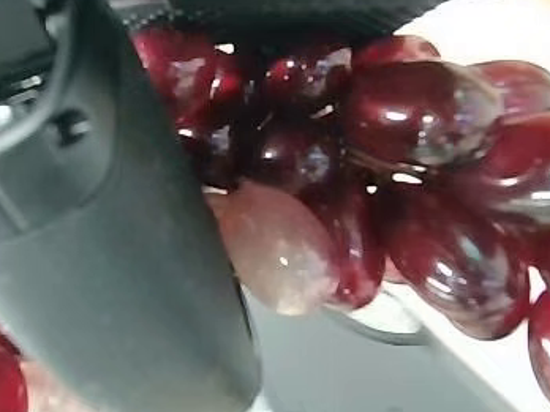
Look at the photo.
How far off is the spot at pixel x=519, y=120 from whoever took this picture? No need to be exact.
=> It's roughly 9 centimeters from the lens.
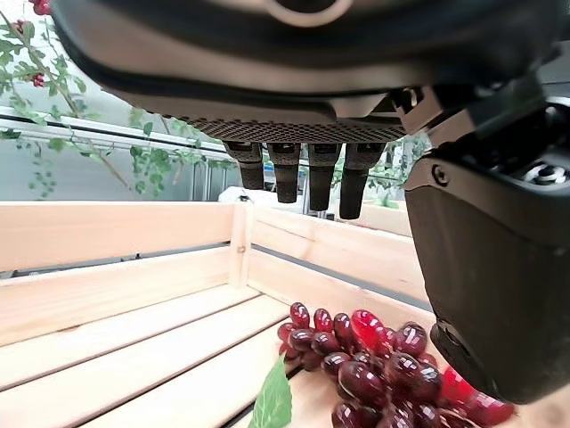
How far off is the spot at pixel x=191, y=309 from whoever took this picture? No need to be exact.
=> It's roughly 34 centimeters from the lens.
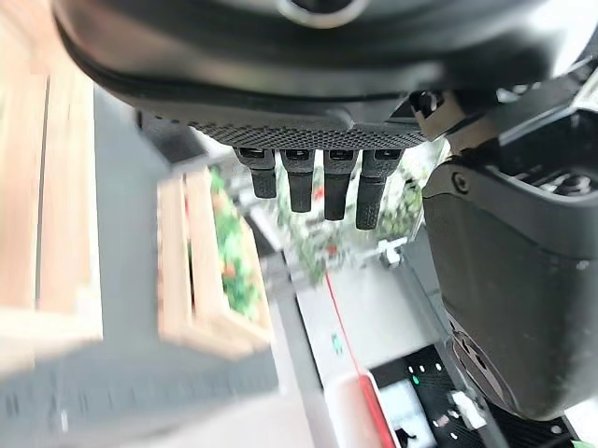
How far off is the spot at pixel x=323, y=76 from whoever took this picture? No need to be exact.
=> It's roughly 5 centimeters from the lens.
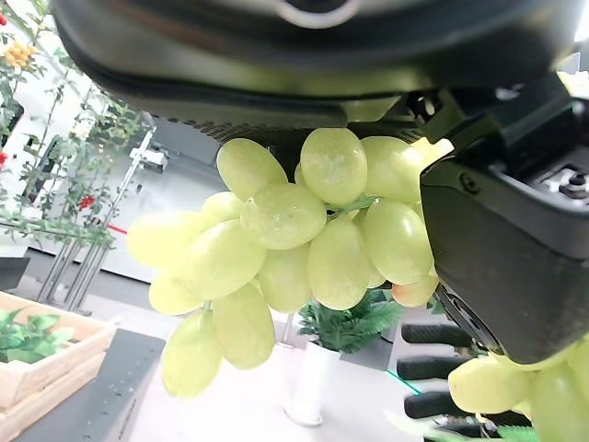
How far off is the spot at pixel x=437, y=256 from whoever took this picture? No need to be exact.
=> It's roughly 8 centimeters from the lens.
